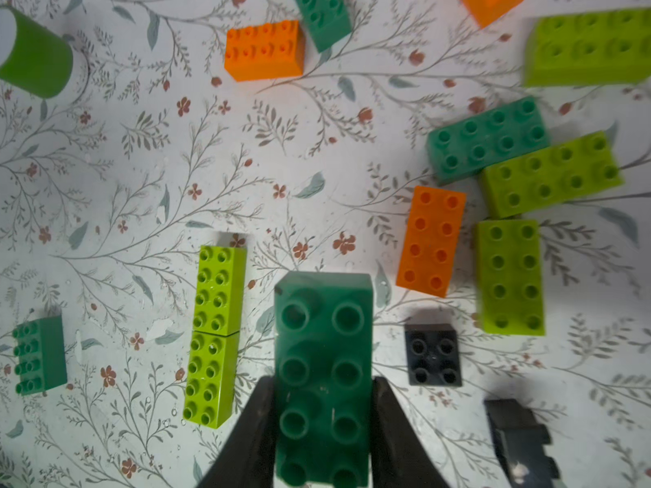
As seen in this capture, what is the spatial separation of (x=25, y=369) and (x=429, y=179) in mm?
395

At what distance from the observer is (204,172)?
0.813 ft

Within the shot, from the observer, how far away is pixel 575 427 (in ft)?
0.554

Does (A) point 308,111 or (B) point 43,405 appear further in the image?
(B) point 43,405

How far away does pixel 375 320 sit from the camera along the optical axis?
0.202 meters

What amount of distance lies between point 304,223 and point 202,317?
4.18 inches

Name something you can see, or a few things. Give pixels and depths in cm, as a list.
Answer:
- dark green studded plastic brick [325, 360]: 8.7 cm
- floral table [105, 190]: 27.7 cm

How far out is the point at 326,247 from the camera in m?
0.215

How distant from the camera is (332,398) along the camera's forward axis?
86 mm

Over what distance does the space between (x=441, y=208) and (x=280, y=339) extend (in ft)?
0.440

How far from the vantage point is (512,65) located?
7.40 inches

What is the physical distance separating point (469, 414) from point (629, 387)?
89mm

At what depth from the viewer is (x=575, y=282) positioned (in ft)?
0.565

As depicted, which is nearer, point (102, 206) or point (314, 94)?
point (314, 94)

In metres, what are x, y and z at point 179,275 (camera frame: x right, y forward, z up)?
(-0.134, 0.249, -0.026)

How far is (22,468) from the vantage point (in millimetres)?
282

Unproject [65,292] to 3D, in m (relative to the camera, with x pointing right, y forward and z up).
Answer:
(-0.272, 0.283, -0.047)

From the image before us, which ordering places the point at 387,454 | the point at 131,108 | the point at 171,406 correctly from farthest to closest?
the point at 131,108, the point at 171,406, the point at 387,454
